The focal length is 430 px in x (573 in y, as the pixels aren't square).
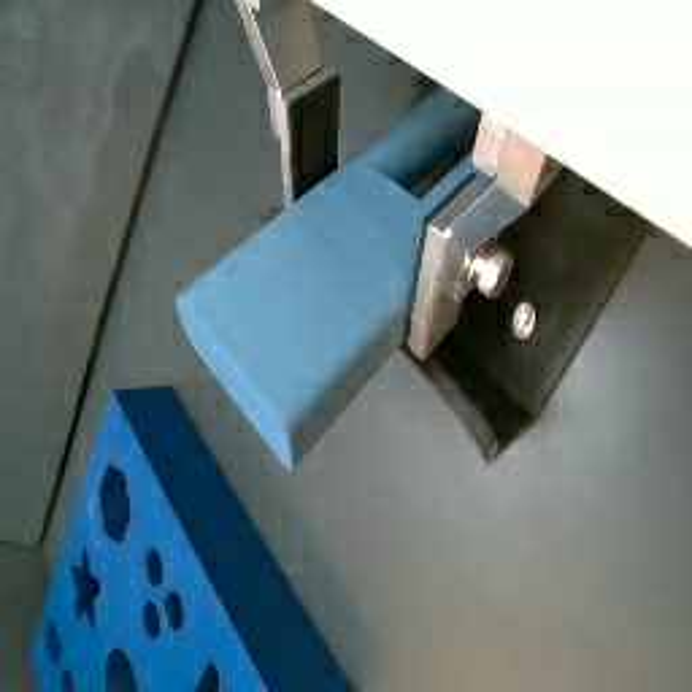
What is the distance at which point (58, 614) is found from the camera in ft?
1.141

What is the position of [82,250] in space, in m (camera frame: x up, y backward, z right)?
(0.066, -0.371, -0.226)

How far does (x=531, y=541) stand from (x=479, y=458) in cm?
3.6

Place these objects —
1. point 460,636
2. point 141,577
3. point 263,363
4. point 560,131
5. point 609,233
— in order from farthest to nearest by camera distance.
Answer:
point 141,577, point 460,636, point 609,233, point 263,363, point 560,131

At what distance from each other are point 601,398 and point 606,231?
53mm

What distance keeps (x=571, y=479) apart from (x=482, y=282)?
0.116 metres

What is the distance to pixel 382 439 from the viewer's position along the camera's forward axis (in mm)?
239

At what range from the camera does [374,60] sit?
0.244 metres

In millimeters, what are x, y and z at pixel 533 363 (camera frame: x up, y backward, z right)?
(-5, -189, 88)

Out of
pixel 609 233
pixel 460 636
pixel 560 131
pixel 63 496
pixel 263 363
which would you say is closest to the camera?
pixel 560 131

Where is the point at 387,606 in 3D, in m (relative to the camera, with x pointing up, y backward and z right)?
(-0.108, -0.236, 0.028)

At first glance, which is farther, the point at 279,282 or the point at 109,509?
the point at 109,509

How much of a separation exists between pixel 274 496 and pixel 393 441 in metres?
0.094

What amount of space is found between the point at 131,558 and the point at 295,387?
0.238m

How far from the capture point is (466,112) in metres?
0.195

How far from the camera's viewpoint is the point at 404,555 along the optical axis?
0.231 m

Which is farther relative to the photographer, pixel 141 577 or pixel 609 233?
pixel 141 577

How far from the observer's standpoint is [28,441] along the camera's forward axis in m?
0.425

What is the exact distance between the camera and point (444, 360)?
0.167m

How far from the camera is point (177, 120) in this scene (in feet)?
1.131

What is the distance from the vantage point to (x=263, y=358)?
121mm

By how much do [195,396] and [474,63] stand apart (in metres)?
0.296

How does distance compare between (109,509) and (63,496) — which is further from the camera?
(63,496)
